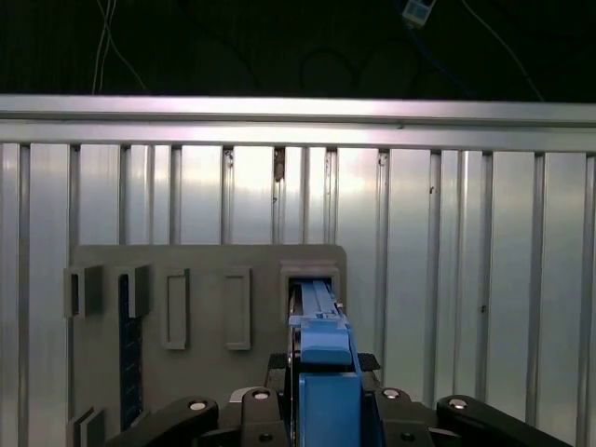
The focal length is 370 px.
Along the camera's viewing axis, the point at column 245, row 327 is 10.5 inches out.
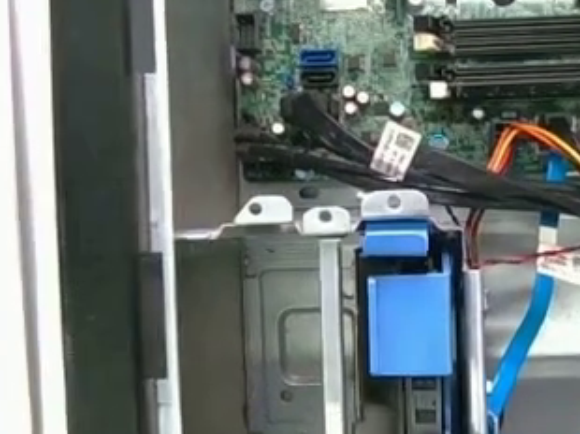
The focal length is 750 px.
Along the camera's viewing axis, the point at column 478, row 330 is 7.8 inches out.
